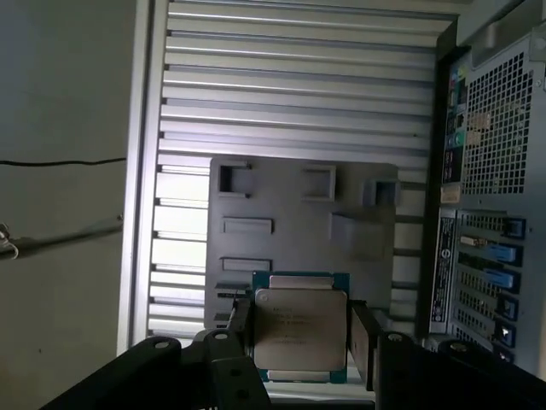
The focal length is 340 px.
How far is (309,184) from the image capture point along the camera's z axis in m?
0.392

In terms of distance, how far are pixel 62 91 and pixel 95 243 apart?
0.572 metres

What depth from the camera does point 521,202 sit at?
0.821 ft

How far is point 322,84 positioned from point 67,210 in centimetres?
118.5

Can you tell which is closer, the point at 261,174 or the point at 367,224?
the point at 367,224

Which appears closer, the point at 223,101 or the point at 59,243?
the point at 223,101

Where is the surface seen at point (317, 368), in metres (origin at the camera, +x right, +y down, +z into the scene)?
(0.021, 0.074, 0.157)

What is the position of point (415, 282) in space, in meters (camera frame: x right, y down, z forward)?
(0.167, 0.087, 0.398)

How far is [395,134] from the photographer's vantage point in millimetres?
393

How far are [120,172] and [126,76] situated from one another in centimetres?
35.4

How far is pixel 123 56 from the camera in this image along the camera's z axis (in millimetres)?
1225

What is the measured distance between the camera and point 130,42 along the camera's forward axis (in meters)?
1.222

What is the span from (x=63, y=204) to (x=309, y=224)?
1177 mm

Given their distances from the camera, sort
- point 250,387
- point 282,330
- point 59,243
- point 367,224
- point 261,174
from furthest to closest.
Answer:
point 59,243 > point 261,174 > point 367,224 > point 282,330 > point 250,387

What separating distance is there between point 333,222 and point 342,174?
0.189ft

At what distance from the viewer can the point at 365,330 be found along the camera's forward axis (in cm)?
12.8

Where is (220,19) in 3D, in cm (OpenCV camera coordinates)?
(-6.3, -22.3, 39.3)

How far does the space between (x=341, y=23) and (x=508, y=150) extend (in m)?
0.234

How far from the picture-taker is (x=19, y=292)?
4.112ft

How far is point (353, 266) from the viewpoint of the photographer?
0.394 meters

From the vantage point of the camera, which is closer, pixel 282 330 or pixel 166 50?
pixel 282 330

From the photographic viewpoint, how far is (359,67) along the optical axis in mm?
391

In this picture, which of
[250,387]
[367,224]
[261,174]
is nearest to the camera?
[250,387]
